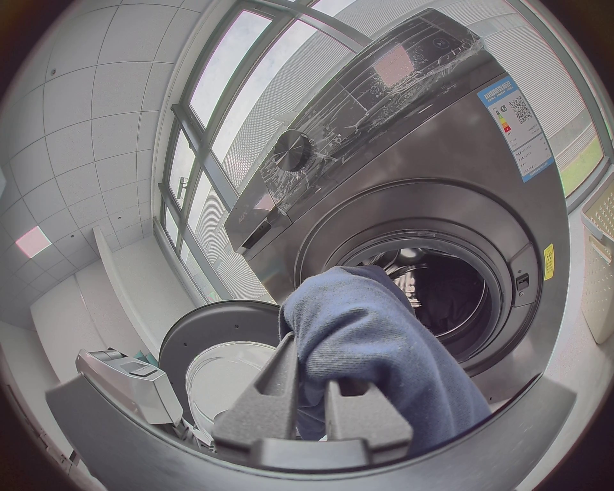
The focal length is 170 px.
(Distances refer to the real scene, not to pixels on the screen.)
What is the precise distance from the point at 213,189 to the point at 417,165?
1893 millimetres

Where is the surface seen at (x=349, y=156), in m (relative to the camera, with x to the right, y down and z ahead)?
(0.050, -0.108, 0.185)

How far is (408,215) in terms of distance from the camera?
18.9 cm

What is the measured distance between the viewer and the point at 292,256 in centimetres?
31.5

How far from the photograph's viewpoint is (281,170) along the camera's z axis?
0.243 meters

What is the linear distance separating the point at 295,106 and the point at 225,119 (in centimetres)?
77.1

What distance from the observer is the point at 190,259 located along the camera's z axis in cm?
273.2

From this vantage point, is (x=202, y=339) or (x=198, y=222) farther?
(x=198, y=222)

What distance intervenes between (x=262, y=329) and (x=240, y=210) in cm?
25.4

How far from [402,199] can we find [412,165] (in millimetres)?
43

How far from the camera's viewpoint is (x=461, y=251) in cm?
16.2

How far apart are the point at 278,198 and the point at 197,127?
1.997 meters

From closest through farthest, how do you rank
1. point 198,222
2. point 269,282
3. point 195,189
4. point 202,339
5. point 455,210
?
point 455,210
point 202,339
point 269,282
point 195,189
point 198,222

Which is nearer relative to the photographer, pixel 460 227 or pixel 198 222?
pixel 460 227

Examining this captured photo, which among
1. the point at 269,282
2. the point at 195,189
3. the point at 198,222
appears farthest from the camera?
the point at 198,222

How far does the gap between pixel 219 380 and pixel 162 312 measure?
3.589 meters

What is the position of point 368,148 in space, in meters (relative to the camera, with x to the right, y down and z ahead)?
(0.071, -0.112, 0.170)

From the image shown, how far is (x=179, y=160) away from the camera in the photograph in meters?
1.769

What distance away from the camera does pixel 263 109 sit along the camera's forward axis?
3.271ft

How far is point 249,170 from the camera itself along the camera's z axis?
1283 mm

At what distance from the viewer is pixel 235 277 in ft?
6.855

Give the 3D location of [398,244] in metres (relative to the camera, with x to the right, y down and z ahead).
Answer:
(0.122, -0.001, 0.206)

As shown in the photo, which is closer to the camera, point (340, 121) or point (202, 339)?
point (340, 121)
